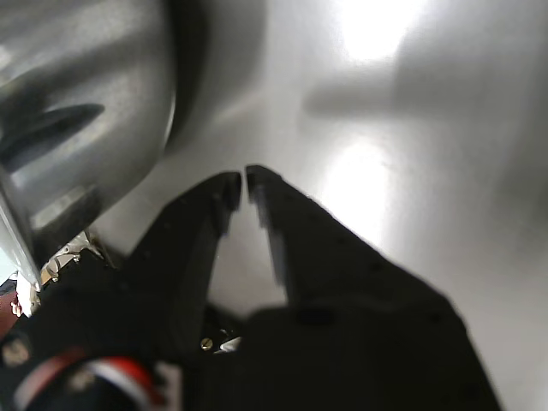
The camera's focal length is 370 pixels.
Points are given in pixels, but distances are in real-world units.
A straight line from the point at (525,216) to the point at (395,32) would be 8.1 cm long.
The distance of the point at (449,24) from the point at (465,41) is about 0.7 cm.
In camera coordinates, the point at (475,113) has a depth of 10.1 cm.
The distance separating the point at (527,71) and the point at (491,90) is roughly 1.6 cm.
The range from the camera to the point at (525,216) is 10.7 cm.
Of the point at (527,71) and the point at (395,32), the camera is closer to the point at (527,71).
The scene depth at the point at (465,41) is 9.0 cm.
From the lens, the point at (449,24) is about 8.9 cm away.
